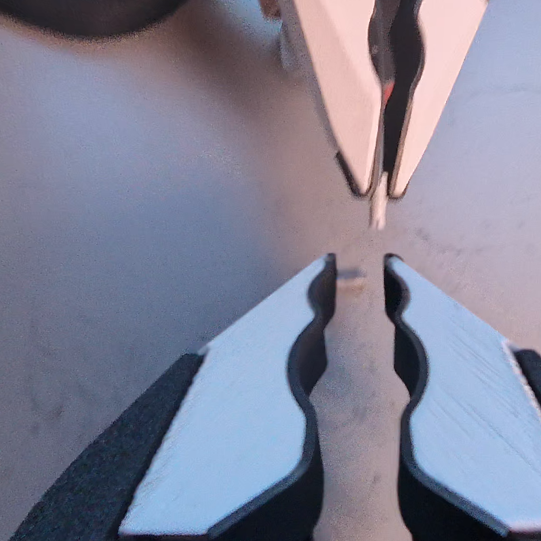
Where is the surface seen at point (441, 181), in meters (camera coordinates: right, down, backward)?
(0.082, -0.042, -0.210)

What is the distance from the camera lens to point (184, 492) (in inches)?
2.74

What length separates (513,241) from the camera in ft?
0.64

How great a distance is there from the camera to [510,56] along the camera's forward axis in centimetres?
24.1

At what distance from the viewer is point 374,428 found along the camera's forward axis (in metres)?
0.17

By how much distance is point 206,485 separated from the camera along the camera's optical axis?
7.0 centimetres

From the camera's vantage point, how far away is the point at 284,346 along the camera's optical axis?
0.10 meters

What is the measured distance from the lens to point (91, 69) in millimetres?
247

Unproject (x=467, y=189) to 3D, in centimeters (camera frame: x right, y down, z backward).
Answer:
(9.4, -3.8, -20.7)

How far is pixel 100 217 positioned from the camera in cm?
21.2

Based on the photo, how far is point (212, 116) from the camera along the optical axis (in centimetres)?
23.2

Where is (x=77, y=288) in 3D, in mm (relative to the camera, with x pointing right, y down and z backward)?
(-71, 8, -199)
